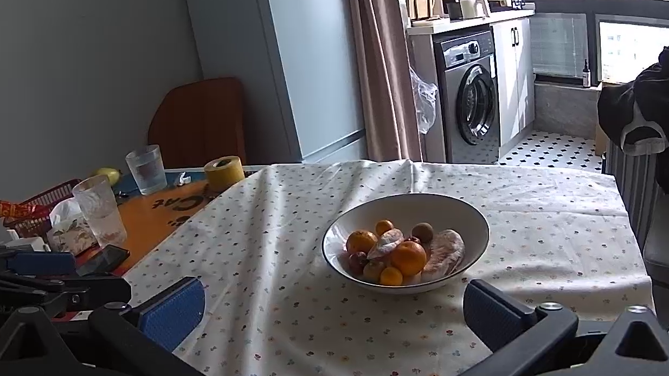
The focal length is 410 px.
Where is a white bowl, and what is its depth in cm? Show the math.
Position in the image: (481, 229)
Edge pixels: (321, 247), (489, 240)
Apparent span = sqrt((489 - 321)**2 + (247 - 240)**2) = 168 px
Actual span ~ 20.7 cm
Depth = focal length * actual span / apparent span = 410 * 20.7 / 168 = 50.5 cm
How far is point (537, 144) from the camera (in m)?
2.54
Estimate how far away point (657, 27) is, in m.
1.91
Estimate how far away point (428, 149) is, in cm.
188.5
